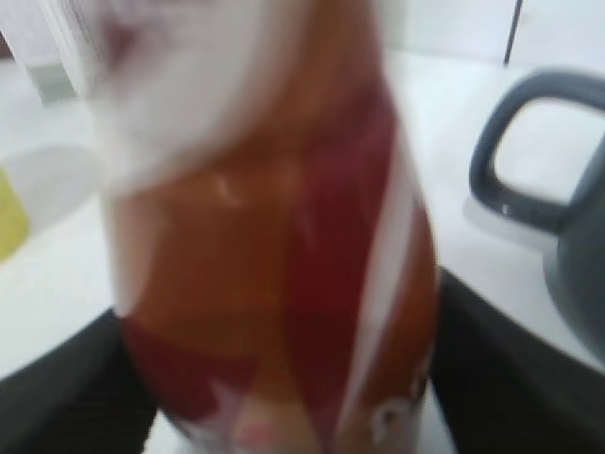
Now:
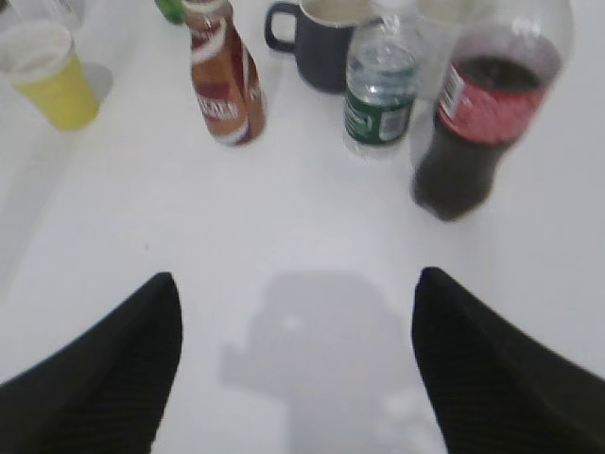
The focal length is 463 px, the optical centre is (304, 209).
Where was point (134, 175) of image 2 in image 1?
[32, 263]
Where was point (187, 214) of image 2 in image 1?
hidden
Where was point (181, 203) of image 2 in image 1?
hidden
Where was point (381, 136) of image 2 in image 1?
out of view
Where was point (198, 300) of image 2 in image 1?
out of view
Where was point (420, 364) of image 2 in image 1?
on the gripper
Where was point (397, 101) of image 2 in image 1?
out of view
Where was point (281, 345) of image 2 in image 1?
out of view
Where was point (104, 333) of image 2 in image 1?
on the gripper
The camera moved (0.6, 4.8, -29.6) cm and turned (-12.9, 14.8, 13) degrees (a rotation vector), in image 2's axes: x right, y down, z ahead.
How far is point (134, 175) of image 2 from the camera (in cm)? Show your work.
Same point in image 1: (32, 263)
Lens distortion: small
Corrected for the turn = (32, 263) rotated by (12.9, -14.8, -13) degrees = (-142, 246)
Disparity in x = -142 - 134 = -276 px
Pixels from centre = -142 - 304 = -446 px
Depth = (focal length * move right - pixels from centre * move ahead) / disparity = (463 * 0.6 - (-446) * (-29.6)) / (-276) = (277.8 - 13201.6) / (-276) = -12923.8 / (-276) = 46.8 cm
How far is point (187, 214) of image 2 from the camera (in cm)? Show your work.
Same point in image 1: hidden, so can't triangulate
Depth by eye: about 43.9 cm
